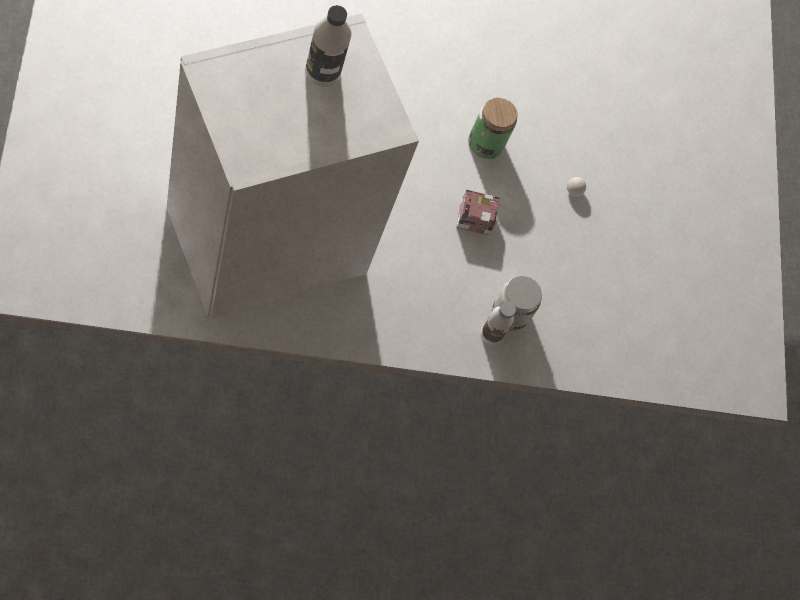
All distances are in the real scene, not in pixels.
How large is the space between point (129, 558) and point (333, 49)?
62.53 inches

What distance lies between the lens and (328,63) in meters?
2.37

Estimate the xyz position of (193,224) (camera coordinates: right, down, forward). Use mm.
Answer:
(-371, -136, 2680)

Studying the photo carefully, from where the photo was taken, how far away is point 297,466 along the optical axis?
3.63 m

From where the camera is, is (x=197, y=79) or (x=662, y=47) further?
(x=662, y=47)

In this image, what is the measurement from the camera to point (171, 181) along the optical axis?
9.040 feet

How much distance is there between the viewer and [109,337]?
12.043 feet

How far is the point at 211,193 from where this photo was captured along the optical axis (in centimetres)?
247.1

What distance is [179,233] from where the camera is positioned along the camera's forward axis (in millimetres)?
2826

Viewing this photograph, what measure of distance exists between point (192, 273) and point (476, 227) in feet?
1.87

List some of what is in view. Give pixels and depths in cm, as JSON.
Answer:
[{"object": "bottle", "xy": [328, 48], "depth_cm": 233.6}, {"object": "jar", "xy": [522, 299], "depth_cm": 282.1}]

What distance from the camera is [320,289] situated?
2.87m

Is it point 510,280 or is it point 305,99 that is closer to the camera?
point 305,99

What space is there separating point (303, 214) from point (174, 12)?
2.485ft

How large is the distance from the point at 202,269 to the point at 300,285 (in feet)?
0.65

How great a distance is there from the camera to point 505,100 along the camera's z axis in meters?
2.97

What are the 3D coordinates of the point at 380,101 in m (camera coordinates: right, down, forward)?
(-0.032, -0.325, 2.447)

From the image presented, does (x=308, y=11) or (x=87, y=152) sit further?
(x=308, y=11)
